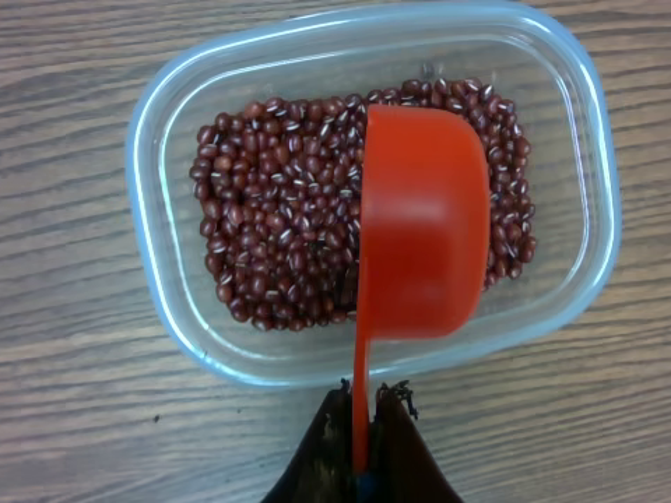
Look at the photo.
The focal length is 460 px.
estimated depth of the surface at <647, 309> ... 0.22 metres
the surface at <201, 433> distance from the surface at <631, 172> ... 0.25 metres
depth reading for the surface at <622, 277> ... 0.22 metres
